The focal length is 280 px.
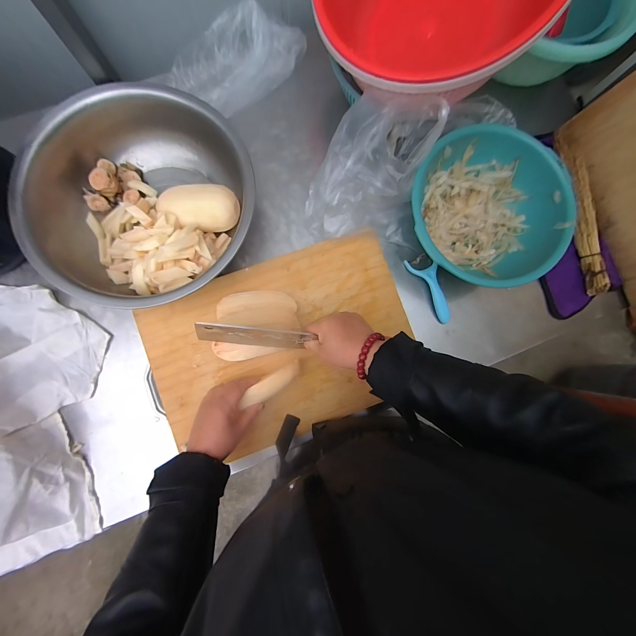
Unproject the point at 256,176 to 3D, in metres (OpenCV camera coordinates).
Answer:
(-0.124, -0.285, 0.555)

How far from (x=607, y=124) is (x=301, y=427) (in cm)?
82.8

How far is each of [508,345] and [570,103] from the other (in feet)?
1.928

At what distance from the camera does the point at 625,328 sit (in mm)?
1419

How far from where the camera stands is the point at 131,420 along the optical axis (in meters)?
0.523

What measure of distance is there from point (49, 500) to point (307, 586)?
1.829 ft

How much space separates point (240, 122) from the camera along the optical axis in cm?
56.2

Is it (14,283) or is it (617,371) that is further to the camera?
(617,371)

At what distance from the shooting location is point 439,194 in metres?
0.549

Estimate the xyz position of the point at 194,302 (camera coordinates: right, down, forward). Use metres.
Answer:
(-0.227, -0.029, 0.507)

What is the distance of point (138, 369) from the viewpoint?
0.533 m

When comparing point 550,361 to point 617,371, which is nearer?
point 617,371

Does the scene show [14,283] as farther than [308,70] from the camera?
No

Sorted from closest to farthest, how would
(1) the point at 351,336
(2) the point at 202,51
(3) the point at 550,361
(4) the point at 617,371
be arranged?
(1) the point at 351,336, (2) the point at 202,51, (4) the point at 617,371, (3) the point at 550,361

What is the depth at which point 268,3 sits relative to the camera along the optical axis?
0.594 metres

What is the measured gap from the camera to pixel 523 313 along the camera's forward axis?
566 millimetres

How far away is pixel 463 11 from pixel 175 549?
0.909 metres

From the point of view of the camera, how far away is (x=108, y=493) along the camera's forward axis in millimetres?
503

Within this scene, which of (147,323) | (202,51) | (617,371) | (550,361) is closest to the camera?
(147,323)

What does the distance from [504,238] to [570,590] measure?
1.744 feet

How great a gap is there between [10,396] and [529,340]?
960 millimetres

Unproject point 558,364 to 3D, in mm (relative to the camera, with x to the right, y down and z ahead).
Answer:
(1150, 221, 1318)

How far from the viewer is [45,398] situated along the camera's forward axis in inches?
19.23
